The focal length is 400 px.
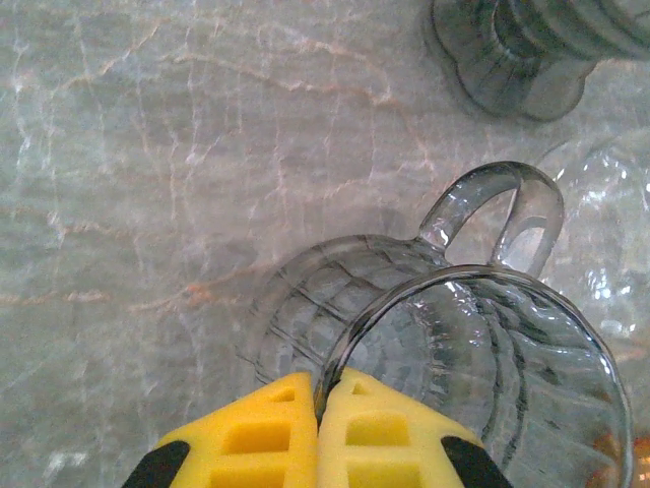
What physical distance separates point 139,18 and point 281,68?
62mm

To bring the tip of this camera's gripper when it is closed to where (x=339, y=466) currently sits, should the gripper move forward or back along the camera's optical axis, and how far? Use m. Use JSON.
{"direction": "back", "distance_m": 0.038}

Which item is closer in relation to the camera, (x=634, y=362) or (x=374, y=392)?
(x=374, y=392)

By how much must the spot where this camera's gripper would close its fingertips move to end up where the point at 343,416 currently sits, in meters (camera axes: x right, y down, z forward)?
(0.003, -0.005, -0.024)

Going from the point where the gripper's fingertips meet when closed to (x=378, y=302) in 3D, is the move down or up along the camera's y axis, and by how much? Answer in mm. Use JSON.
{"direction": "up", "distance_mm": 23}

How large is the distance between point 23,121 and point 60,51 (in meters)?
0.032

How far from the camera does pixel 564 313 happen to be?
97mm

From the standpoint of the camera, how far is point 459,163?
0.198m

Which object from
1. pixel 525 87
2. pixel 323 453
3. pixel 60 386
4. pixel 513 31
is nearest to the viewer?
pixel 323 453

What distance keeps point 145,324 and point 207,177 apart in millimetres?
65

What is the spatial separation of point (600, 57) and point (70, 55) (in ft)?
0.678

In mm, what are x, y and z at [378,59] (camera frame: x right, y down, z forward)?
(28, -89, 191)

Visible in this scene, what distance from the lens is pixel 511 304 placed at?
0.364 feet

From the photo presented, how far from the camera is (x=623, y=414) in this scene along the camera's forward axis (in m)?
0.093

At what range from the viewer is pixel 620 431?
3.66 inches

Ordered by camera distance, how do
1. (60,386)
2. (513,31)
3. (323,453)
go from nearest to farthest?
1. (323,453)
2. (60,386)
3. (513,31)

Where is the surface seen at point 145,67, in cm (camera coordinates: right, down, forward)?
(-7.3, -7.4, 16.6)

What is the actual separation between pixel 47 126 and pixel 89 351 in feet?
0.295

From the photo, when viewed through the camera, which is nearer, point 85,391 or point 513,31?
point 85,391

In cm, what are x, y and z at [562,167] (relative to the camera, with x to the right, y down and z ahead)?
(13.0, -4.2, 21.3)

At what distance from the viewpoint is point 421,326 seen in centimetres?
14.2

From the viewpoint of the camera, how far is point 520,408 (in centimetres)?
11.4

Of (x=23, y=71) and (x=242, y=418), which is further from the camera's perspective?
(x=23, y=71)

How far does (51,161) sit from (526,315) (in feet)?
0.579

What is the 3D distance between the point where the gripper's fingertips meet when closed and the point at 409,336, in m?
0.059

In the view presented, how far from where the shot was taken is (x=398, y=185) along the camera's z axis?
7.47 inches

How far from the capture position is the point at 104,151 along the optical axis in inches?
6.30
